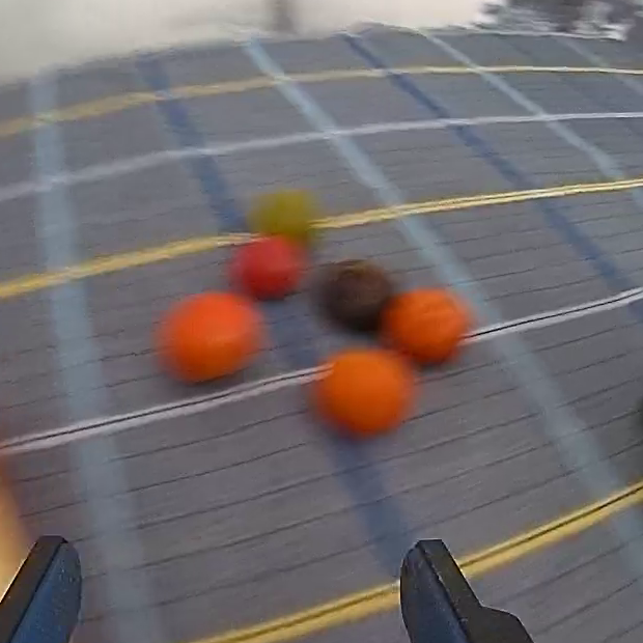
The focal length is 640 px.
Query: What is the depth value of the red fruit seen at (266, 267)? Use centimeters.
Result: About 31.4 cm.
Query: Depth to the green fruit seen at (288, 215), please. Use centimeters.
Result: Around 33.1 cm.
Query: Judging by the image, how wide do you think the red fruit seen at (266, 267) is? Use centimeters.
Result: My estimate is 3.7 cm.
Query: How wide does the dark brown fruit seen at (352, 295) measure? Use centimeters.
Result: About 3.5 cm.
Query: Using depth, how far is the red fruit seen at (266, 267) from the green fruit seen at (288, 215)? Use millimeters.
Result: 38 mm
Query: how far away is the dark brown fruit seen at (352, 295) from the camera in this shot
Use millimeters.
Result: The dark brown fruit seen at (352, 295) sits about 302 mm away.
